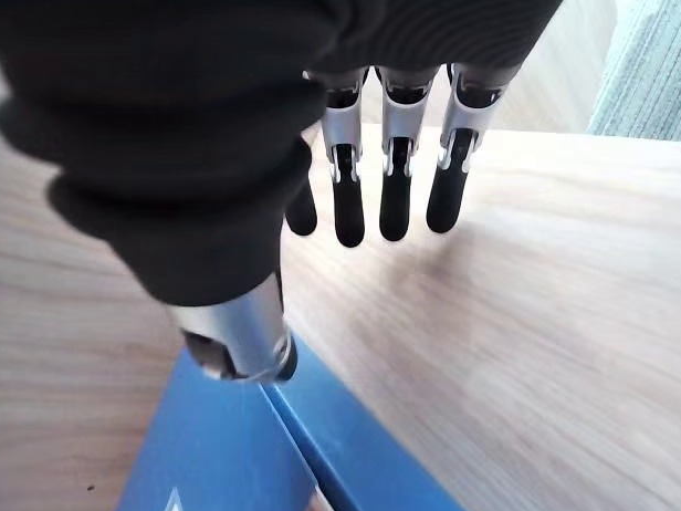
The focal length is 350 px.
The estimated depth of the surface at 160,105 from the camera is 0.044 meters.
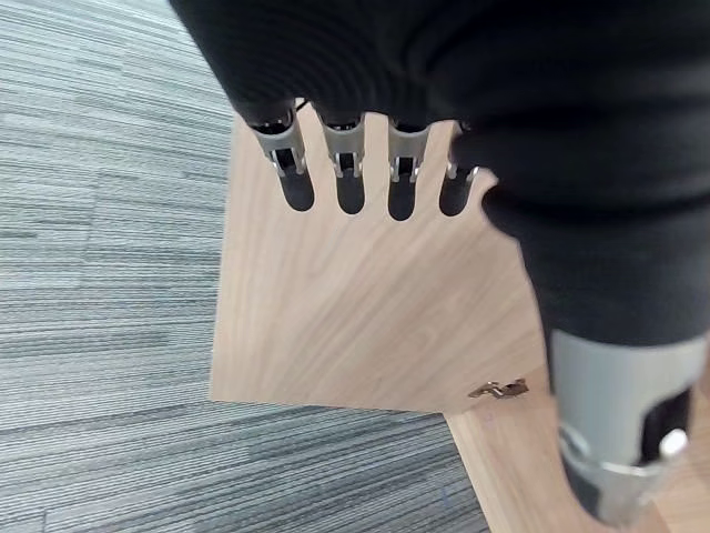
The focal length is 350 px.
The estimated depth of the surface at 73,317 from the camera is 0.443 meters.
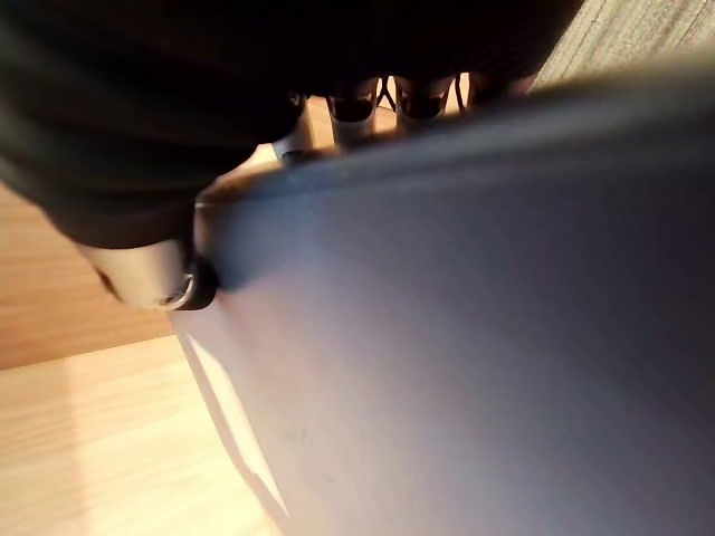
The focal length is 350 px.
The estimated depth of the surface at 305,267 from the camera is 0.072 meters.
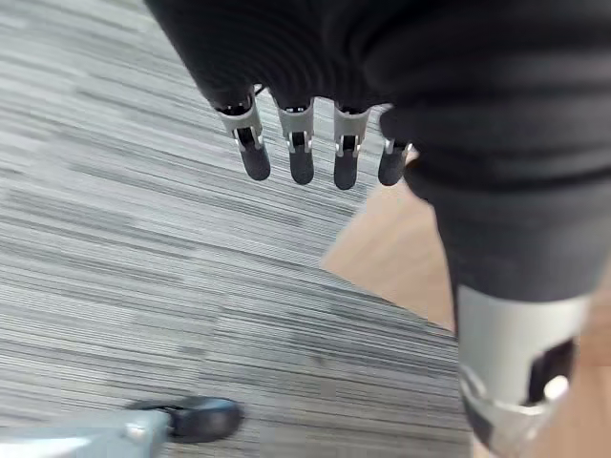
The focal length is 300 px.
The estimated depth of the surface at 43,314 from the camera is 0.483 meters.
